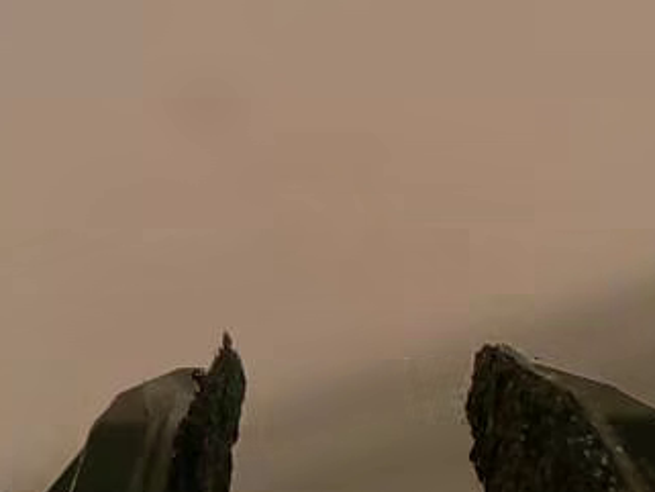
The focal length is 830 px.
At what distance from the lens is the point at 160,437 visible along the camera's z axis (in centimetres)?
7.5

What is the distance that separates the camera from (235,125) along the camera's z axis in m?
0.31

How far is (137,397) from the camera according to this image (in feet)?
0.27

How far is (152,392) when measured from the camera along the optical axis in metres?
0.08
